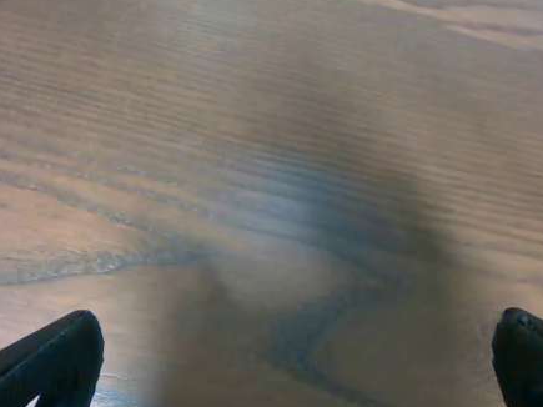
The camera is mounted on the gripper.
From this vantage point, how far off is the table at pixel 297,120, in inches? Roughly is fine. 8 inches
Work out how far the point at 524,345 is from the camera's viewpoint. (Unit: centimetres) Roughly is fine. 8 centimetres
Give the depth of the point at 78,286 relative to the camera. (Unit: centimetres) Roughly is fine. 16 centimetres
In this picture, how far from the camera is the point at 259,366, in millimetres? 162 millimetres
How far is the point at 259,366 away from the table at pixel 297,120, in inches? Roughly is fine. 5 inches
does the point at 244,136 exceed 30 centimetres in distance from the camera no
